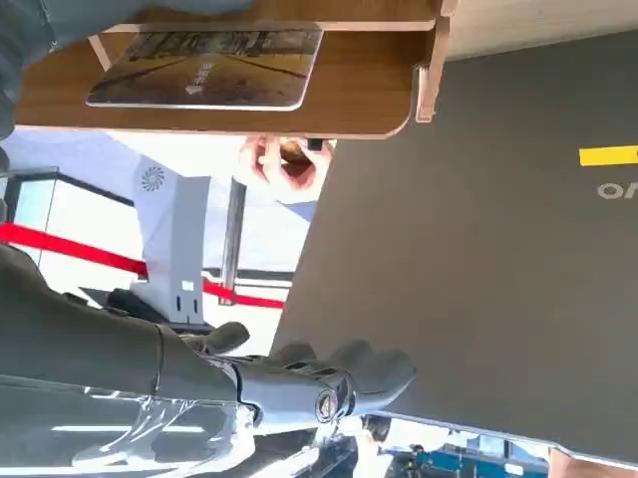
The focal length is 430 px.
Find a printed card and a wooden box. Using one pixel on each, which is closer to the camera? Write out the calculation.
Printed card: at (208, 67), depth: about 11.4 cm
Wooden box: at (354, 109), depth: about 14.2 cm
Depths: 11.4 < 14.2
Closer: printed card
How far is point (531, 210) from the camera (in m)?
0.22
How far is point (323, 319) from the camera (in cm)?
22.4
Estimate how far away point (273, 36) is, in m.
0.12
